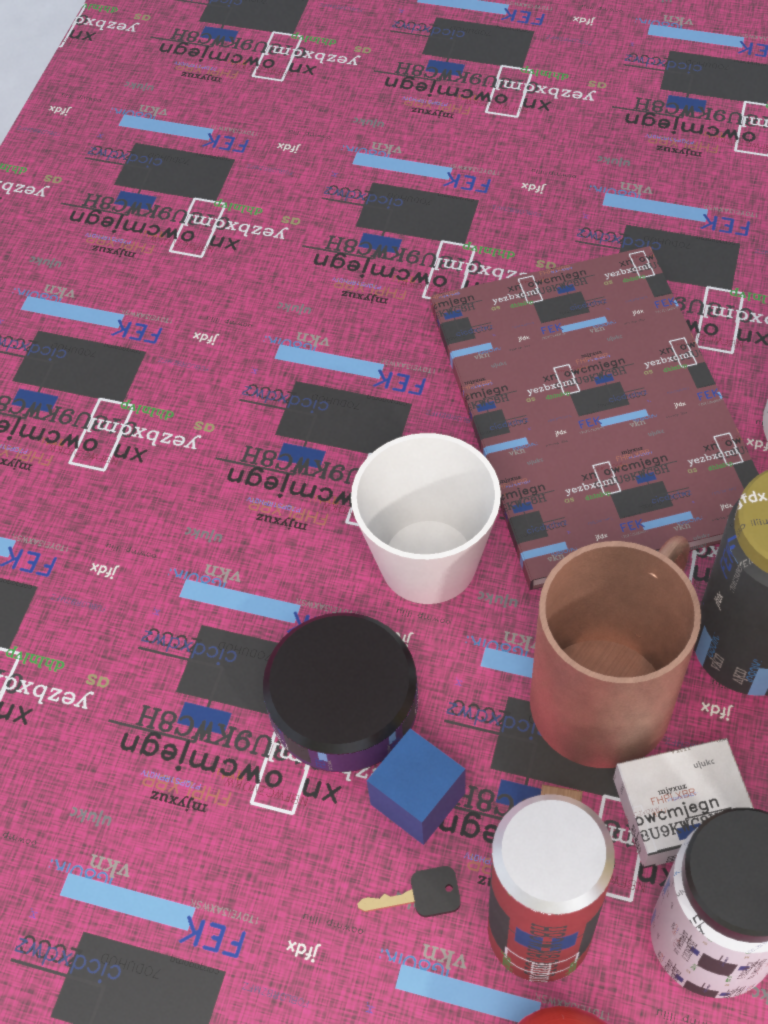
Camera-to-key at <423, 894> range, in cm? Round it. -> 71 centimeters
Tell me which of the spot at <676, 786> and the cup at <426, 513> is more distant from the lens. -> The cup at <426, 513>
Which is the more faraway one, the box at <677, 796> or the spot at <392, 97>? -> The spot at <392, 97>
How far is the cube at <416, 786> from me, looking through this camera, in cm? Round it. -> 71 centimeters
Is it more than 50 centimeters from the camera to the spot at <626, 567>? -> Yes
So how far away from us is the spot at <192, 98> in this picture, in cm? Round it. -> 105 centimeters
Please compute the straight-line distance between the cup at <426, 513> and the cube at <416, 786>. [cm] Round it. -> 18 centimeters
